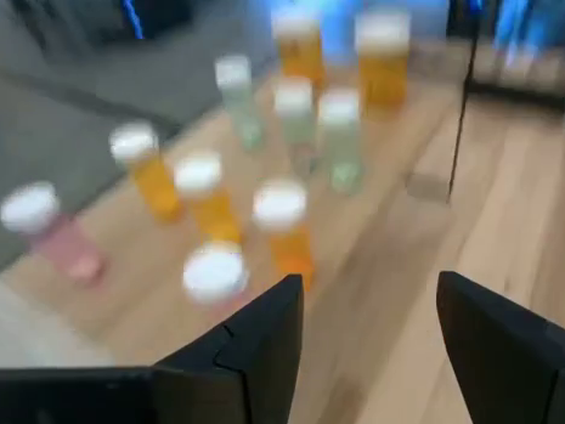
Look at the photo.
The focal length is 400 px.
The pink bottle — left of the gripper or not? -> Yes
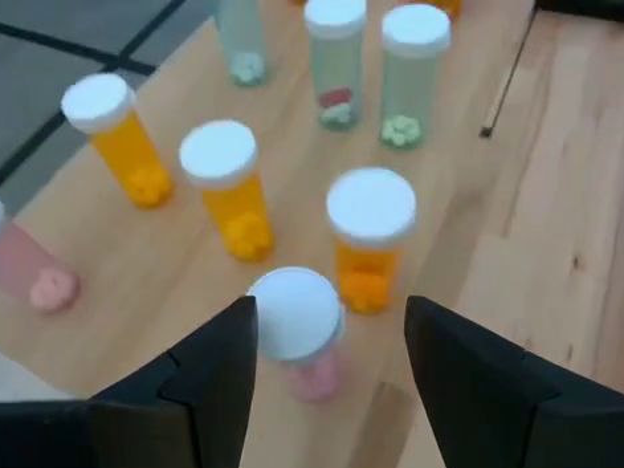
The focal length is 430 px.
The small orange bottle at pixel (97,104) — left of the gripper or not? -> Yes
